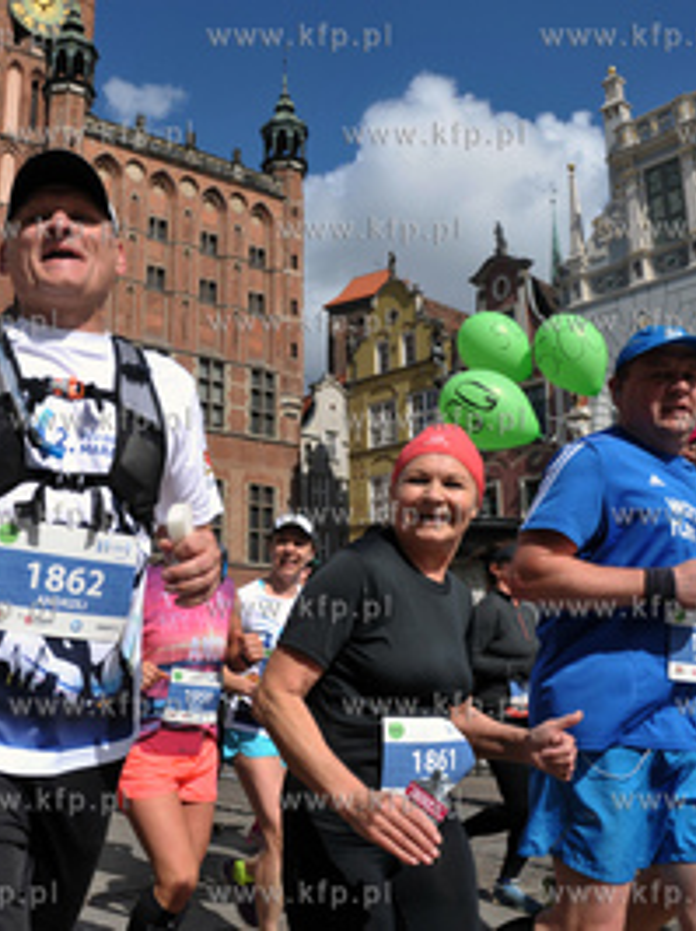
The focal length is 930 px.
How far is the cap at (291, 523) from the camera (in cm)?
390.0
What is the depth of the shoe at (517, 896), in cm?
387.0
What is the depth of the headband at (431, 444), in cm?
187.0
